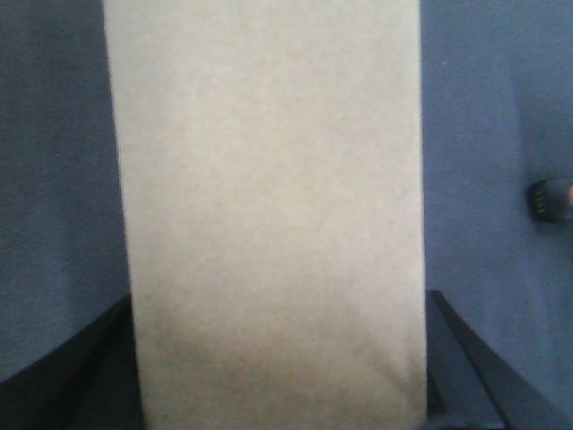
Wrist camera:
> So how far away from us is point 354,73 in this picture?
Roughly 0.078 metres.
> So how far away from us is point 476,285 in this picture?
Roughly 0.397 metres.
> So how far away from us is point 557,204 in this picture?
Roughly 0.427 metres.
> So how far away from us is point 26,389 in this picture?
Roughly 0.067 metres.
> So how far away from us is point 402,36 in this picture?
Roughly 0.078 metres.
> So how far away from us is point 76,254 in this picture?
Roughly 0.271 metres.
